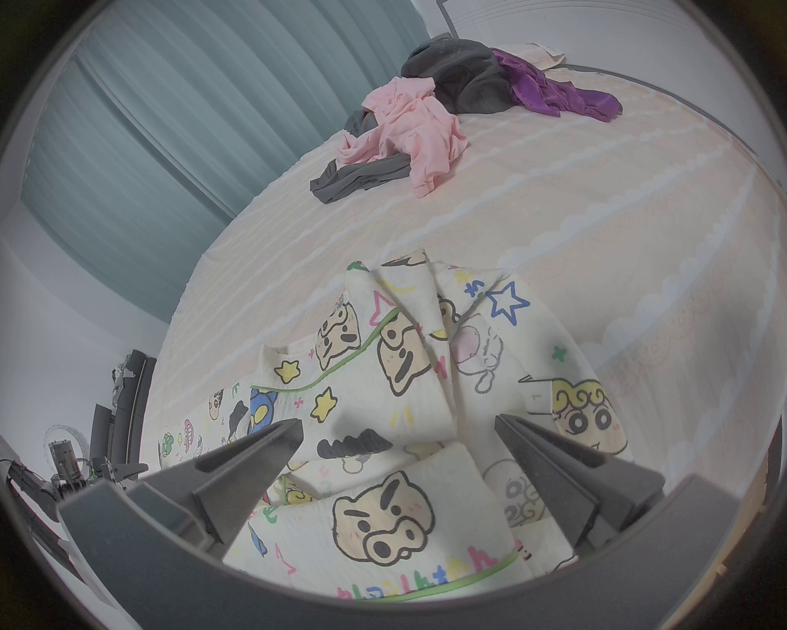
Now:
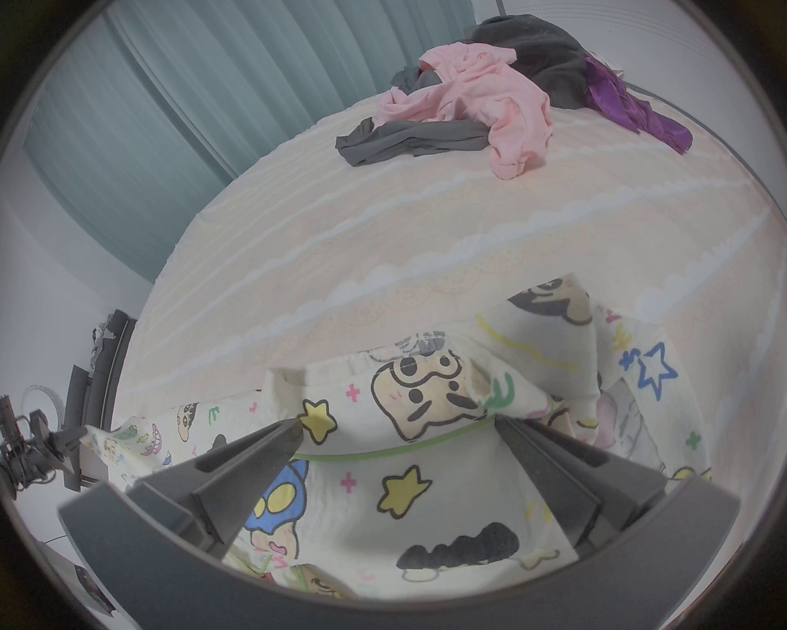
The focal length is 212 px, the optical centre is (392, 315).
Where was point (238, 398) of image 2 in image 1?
[253, 372]
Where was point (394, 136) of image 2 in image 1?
[349, 176]
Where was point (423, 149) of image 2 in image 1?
[371, 183]
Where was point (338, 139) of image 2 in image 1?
[312, 183]
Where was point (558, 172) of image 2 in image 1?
[461, 180]
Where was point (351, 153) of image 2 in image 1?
[321, 193]
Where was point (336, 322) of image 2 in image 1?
[310, 312]
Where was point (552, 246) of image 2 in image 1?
[438, 239]
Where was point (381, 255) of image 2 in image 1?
[336, 268]
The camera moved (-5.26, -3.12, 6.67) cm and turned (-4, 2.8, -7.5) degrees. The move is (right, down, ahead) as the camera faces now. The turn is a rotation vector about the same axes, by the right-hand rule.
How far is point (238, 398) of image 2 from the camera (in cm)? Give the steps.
Match in image 1: (253, 372)
Lens distortion: too large to triangulate
Estimated depth ≈ 12.1 cm
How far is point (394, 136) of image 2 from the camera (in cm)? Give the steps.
Match in image 1: (349, 176)
Lens distortion: too large to triangulate
Estimated depth ≈ 19.4 cm
